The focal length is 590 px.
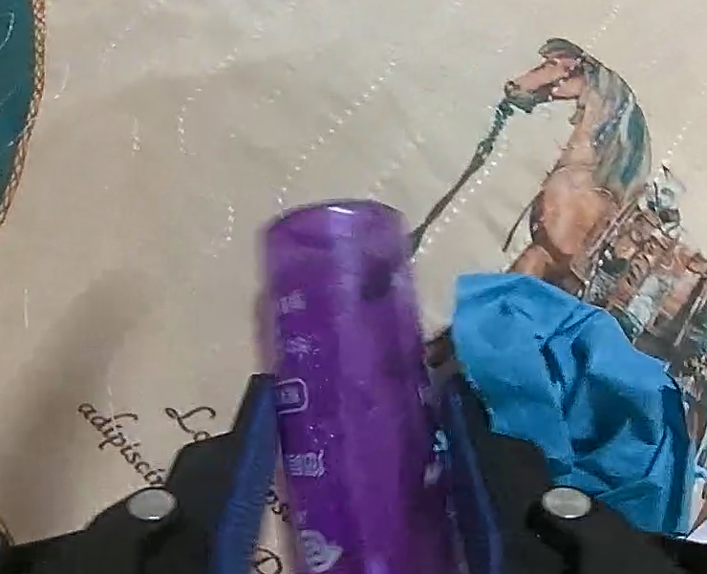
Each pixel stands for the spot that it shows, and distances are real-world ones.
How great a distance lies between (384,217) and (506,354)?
0.037m

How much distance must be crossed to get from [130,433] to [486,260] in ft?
0.316

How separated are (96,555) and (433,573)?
0.065m

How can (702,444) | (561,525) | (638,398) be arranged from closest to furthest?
(561,525) < (638,398) < (702,444)

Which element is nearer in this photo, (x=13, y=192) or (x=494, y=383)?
(x=494, y=383)

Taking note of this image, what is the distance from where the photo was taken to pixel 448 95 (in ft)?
0.495

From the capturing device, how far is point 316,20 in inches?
6.21

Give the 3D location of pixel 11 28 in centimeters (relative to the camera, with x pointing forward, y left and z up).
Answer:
(16.2, 11.8, 8.7)

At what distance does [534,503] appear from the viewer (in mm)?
78

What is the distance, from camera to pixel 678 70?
0.149 meters

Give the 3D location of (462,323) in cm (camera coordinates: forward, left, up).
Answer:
(11.3, -2.1, -0.7)

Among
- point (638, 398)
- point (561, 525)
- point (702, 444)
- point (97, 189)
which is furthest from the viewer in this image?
point (97, 189)

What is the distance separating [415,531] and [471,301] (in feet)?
0.153

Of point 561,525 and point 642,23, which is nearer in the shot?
point 561,525

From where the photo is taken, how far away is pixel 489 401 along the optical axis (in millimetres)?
106

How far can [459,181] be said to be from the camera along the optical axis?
0.476 ft

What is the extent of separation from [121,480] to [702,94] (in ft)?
0.630

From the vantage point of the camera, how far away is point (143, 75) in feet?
0.511

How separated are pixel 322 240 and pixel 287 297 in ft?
0.045

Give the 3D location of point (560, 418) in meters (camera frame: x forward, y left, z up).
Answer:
(0.100, -0.037, -0.024)

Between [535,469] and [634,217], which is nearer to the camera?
[535,469]

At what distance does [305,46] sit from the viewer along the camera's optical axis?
0.512ft

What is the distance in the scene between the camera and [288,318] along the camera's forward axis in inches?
4.63
